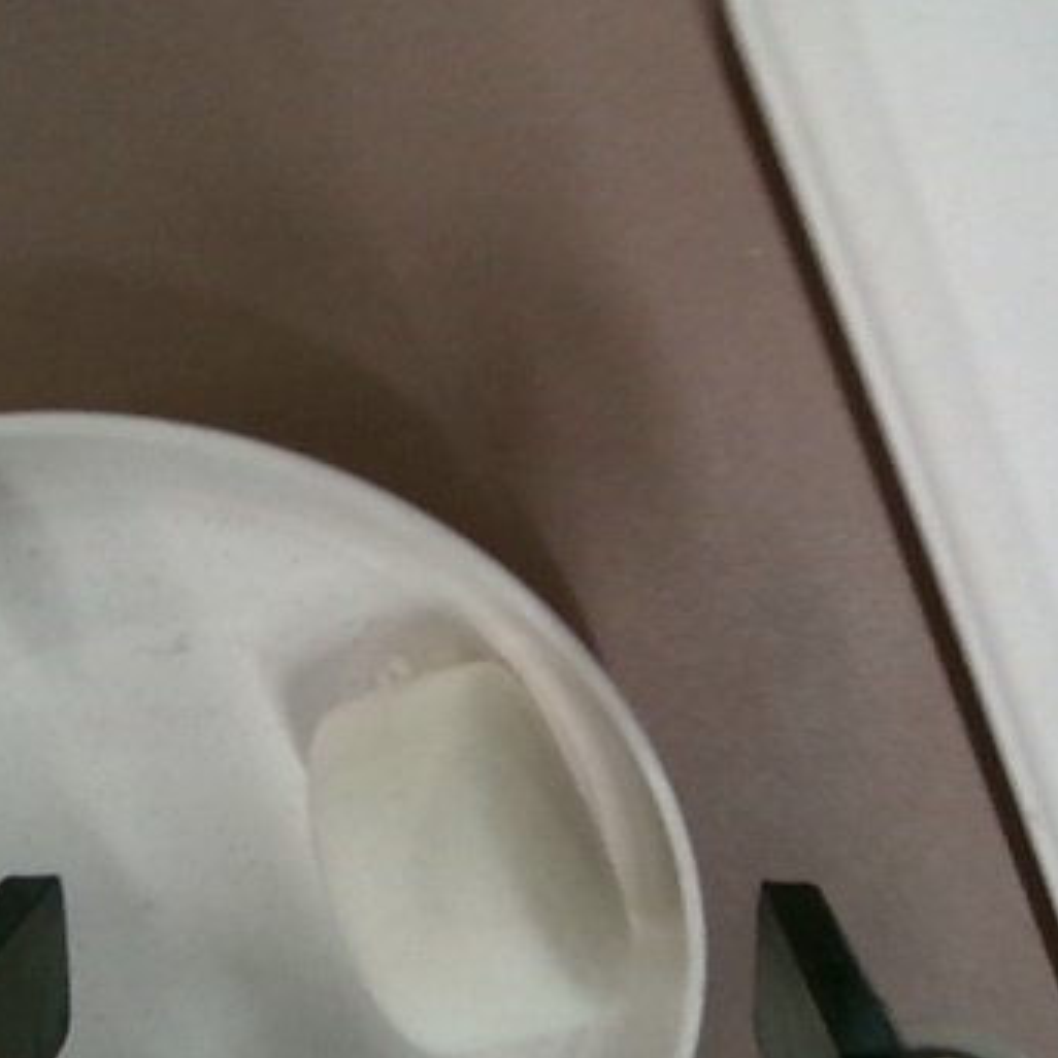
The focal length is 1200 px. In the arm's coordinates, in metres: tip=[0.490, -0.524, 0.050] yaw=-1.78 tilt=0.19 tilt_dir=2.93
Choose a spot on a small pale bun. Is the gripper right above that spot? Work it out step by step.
Small pale bun: at (462, 849)
Spot straight below the gripper: (425, 801)
Gap right in the picture ≈ 0.007 m
Gap up in the picture ≈ -0.008 m
Picture right, in the arm's axes = (cos(yaw), sin(yaw)) = (cos(-1.78), sin(-1.78)) = (-0.208, -0.978)
Picture up, in the arm's axes = (-sin(yaw), cos(yaw)) = (0.978, -0.208)
Move = gap right · picture right + gap up · picture up = 0.007 · (-0.208, -0.978) + (-0.008) · (0.978, -0.208) = (-0.009, -0.005) m
New position = tip + move = (0.490, -0.524) + (-0.009, -0.005) = (0.481, -0.529) m
Distance to move = √((-0.009)² + (-0.005)²) = 0.010 m
Lined up (within 0.02 m)? 0.010 < 0.02, so yes
